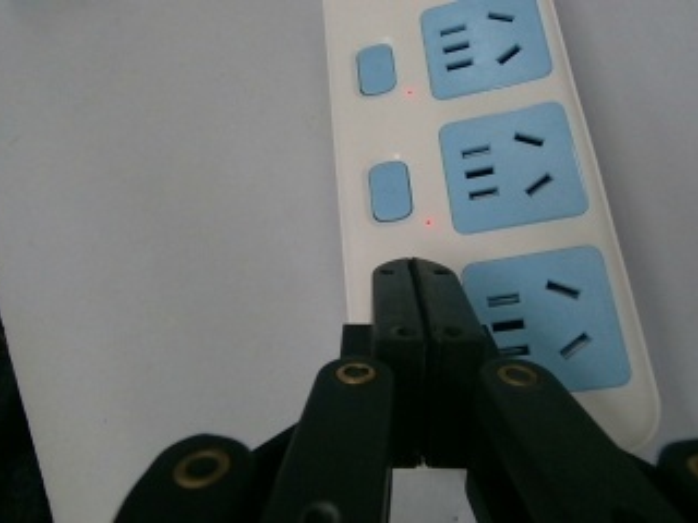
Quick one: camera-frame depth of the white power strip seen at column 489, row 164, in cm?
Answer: It's about 12.5 cm away.
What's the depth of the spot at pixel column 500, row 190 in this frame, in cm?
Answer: It's roughly 12.2 cm from the lens.
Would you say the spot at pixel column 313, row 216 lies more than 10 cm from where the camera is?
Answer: Yep
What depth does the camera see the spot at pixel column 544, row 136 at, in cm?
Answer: Estimated at 12.3 cm.
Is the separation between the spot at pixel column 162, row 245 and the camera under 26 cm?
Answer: Yep
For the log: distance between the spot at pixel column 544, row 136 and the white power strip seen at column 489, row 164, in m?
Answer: Roughly 0.016 m in a straight line.
